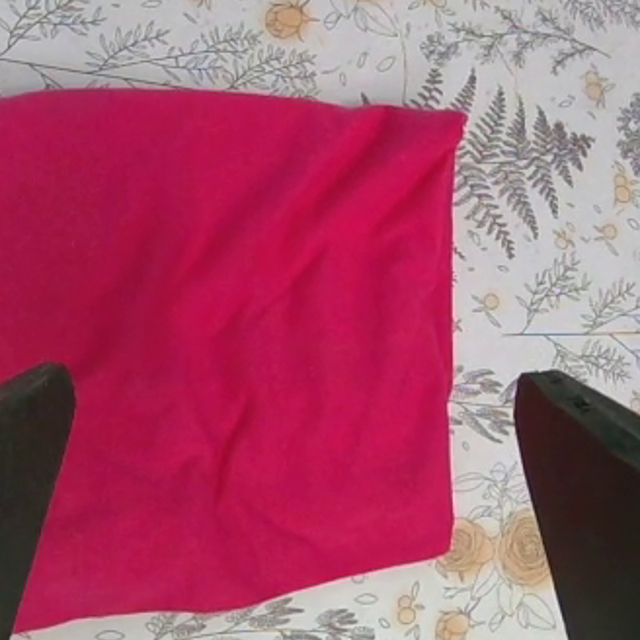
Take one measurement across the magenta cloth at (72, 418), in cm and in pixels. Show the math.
Real span ≈ 21.1 cm
Opposite edges: (68, 620), (80, 92)
Apparent span = √((80 - 68)² + (620 - 92)²) = 528 px
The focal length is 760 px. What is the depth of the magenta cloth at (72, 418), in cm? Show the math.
Depth = focal length × real span / apparent span = 760 × 21.1 / 528 = 30.4 cm
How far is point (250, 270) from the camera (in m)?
0.329
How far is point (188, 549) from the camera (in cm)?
30.6
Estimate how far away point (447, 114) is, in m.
0.353
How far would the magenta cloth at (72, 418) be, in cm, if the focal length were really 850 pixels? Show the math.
Depth = focal length × real span / apparent span = 850 × 21.1 / 528 = 34.0 cm
